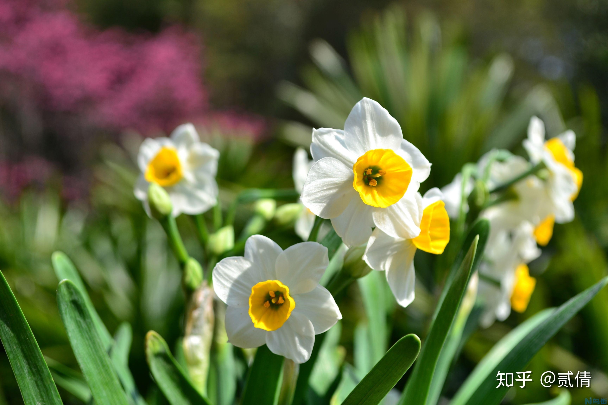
Physically, the cluster of daffodils at 519,213 is about 7.2 centimetres in length.
Between the white petal at 328,188 and the slender green stalk at 519,177, the one closer to the camera is the white petal.
The width of the cluster of daffodils at 519,213 is 4.5 centimetres.
The real-world width of the white petal at 328,188 is close to 1.5 centimetres.
